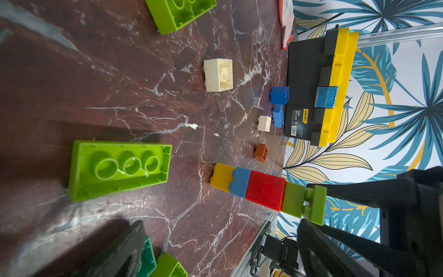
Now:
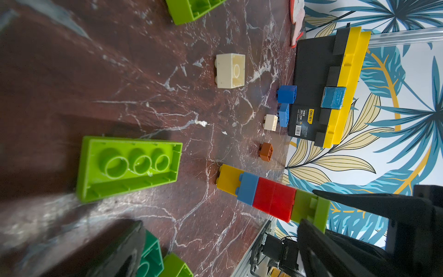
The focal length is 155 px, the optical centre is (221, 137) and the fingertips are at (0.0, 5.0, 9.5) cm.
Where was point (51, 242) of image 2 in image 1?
[45, 241]
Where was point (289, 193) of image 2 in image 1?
[280, 183]
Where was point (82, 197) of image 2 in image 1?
[73, 197]
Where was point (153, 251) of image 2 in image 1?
[145, 249]
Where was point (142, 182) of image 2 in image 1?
[133, 183]
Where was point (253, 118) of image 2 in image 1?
[246, 120]
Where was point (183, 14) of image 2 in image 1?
[167, 25]
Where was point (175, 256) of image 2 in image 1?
[169, 256]
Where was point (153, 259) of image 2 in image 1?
[145, 257]
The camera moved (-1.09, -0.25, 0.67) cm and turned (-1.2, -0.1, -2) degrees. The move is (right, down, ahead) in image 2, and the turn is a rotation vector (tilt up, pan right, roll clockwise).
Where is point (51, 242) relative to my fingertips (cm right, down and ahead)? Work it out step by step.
In image 1: (45, 241)
Lens distortion: small
Corrected for the turn = (45, 241) rotated by (1.2, 0.1, 2) degrees = (45, 230)
Disparity in y = 230 - 242 = -12 px
Pixels from centre = 230 - 137 = 93 px
Depth = (focal length * move down - pixels from centre * move ahead) / disparity = (155 * (-0.25) - 93 * 0.67) / (-12) = (-38.75 - 62.31) / (-12) = -101.06 / (-12) = 8.4 cm
Right of the camera: about -9.2 cm
Down from the camera: about 5.3 cm
Offset = (right, down, depth) - fingertips = (-9.2, 5.3, 8.4) - (0.0, 5.0, 9.5) = (-9.2, 0.3, -1.1) cm
Would the fingertips close on that exact spot? no
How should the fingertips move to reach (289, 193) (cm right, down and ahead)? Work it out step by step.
In image 1: (280, 183)
Lens distortion: small, but non-square pixels can throw off triangulation
Depth by eye: about 16.0 cm
Right of the camera: about 7.0 cm
Down from the camera: about 5.3 cm
Offset = (right, down, depth) - fingertips = (7.0, 5.3, 16.0) - (0.0, 5.0, 9.5) = (7.0, 0.3, 6.5) cm
Would the fingertips close on that exact spot? no
